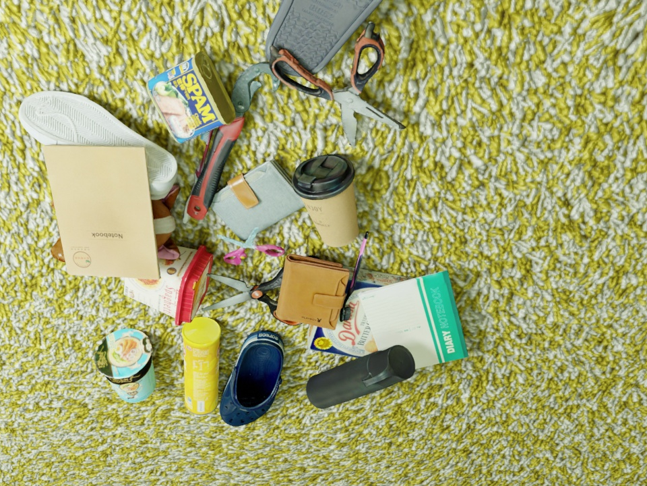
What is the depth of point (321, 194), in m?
0.885
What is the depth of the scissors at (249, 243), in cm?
101.5
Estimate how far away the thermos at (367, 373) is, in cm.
111.7
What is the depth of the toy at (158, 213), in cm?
96.8
